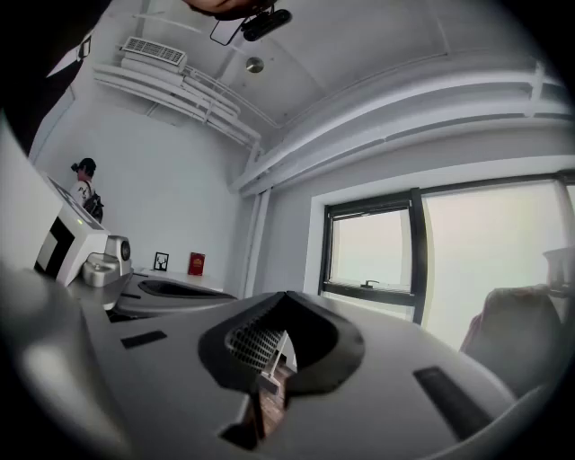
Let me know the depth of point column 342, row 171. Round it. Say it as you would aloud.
One hundred sixteen centimetres.
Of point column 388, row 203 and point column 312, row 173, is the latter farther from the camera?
Yes.
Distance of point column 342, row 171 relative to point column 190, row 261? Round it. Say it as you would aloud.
Two hundred one centimetres.
